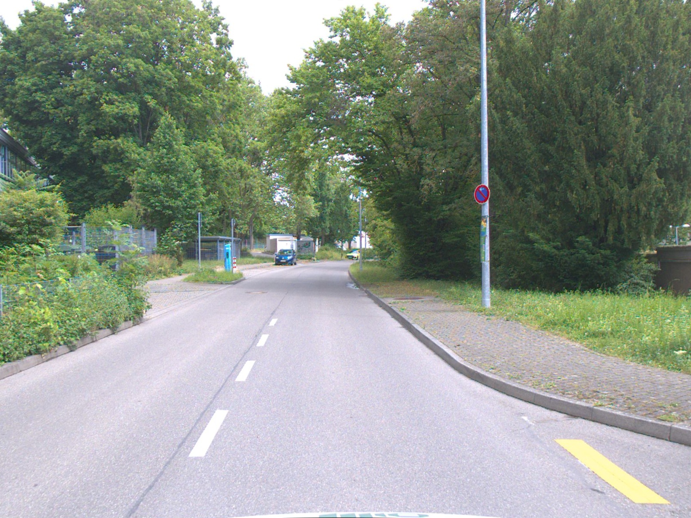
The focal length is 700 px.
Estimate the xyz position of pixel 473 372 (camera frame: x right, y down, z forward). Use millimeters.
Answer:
(1645, 1381, 8947)

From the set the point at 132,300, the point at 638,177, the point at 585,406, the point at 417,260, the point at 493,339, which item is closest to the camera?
the point at 585,406

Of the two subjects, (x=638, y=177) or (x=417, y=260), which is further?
(x=417, y=260)

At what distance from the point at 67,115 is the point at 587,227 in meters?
40.8

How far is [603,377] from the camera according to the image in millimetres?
7953

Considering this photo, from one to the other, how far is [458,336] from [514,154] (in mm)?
8879

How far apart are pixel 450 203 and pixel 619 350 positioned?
20857mm

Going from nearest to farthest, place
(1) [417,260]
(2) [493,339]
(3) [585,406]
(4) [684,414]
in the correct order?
1. (4) [684,414]
2. (3) [585,406]
3. (2) [493,339]
4. (1) [417,260]

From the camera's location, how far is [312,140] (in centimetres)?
2700

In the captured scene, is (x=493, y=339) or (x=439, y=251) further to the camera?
(x=439, y=251)

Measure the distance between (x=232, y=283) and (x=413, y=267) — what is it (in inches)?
319

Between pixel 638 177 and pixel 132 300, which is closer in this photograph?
pixel 132 300

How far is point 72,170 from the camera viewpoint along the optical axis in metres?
52.1

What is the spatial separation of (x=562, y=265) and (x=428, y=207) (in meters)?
11.3

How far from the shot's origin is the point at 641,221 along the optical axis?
57.2 ft

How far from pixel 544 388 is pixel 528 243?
41.5ft

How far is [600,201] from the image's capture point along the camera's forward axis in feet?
57.0

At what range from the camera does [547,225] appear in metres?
19.0

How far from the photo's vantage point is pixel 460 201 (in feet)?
82.2

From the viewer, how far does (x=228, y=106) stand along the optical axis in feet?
201

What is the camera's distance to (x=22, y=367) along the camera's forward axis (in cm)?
864

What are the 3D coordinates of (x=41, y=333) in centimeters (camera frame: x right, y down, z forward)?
(-404, 94, 923)

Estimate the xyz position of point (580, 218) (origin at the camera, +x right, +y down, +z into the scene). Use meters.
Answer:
(6.73, -1.11, 20.05)
